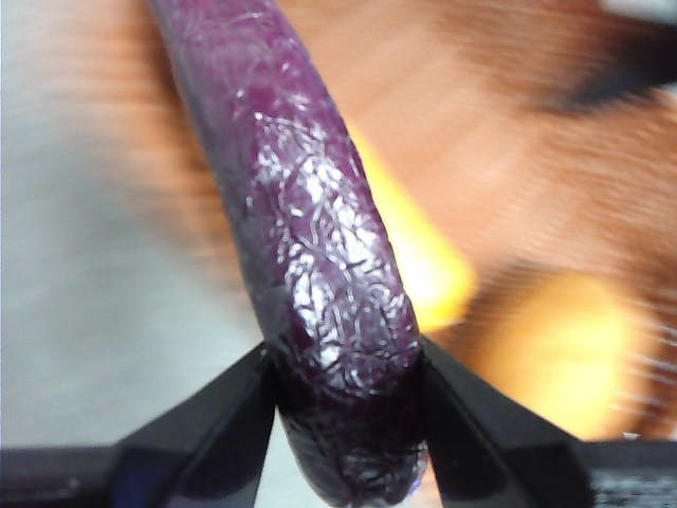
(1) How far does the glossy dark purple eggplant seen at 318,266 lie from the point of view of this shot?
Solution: About 10.4 cm.
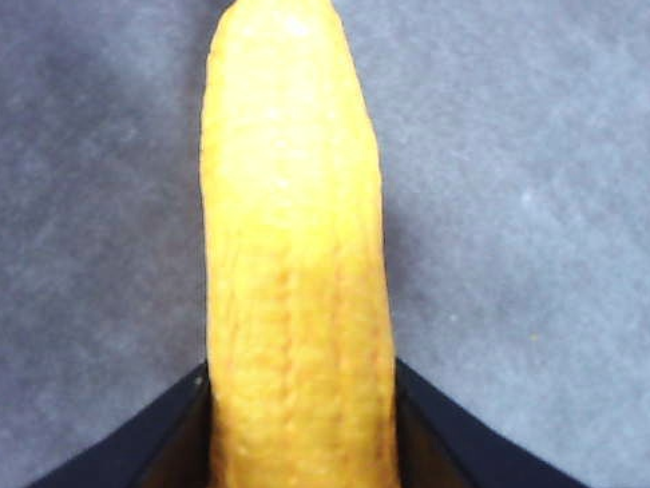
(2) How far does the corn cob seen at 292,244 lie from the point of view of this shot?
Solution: About 11.3 cm.
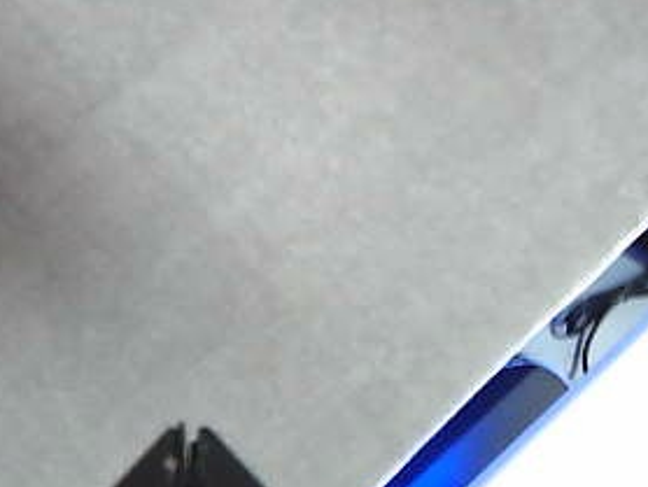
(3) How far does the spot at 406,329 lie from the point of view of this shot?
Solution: About 41.0 cm.
